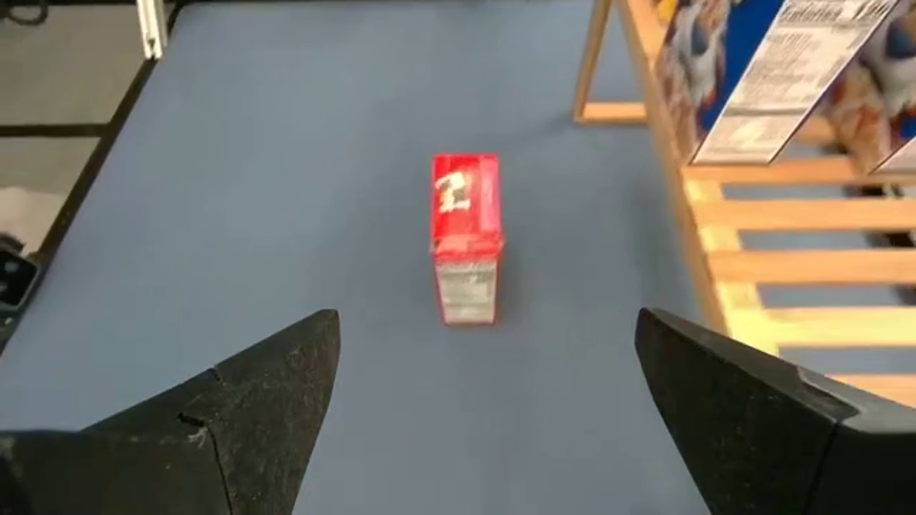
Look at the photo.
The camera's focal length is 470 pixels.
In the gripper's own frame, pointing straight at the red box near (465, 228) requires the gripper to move down.
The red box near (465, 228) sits 15.8cm from the gripper's fingertips.
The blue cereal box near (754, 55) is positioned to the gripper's right.
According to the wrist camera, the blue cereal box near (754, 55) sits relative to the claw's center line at 6.5cm up.
